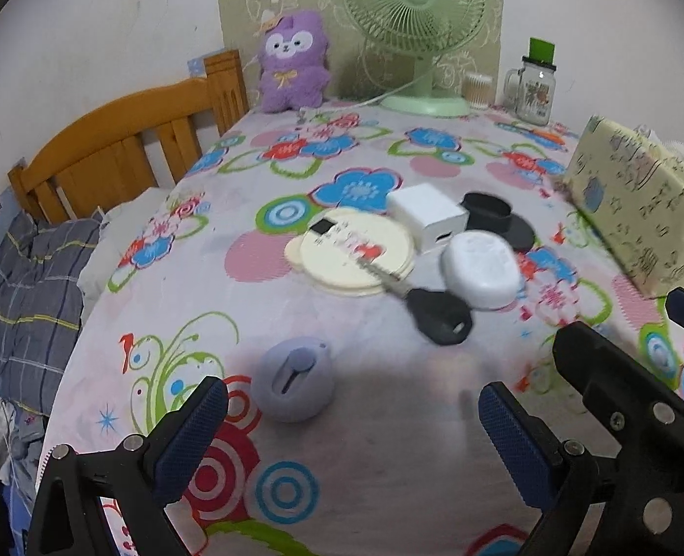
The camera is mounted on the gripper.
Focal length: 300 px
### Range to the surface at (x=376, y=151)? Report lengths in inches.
Around 12.6 in.

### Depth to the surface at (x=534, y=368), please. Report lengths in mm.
Around 129 mm.

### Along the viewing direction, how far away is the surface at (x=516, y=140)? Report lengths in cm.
Around 36.7 cm.

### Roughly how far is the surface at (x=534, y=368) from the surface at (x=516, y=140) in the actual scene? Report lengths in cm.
Around 38.5 cm.

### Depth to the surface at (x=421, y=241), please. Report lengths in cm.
Around 18.8 cm.

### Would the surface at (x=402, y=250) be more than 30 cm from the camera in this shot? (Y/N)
N.

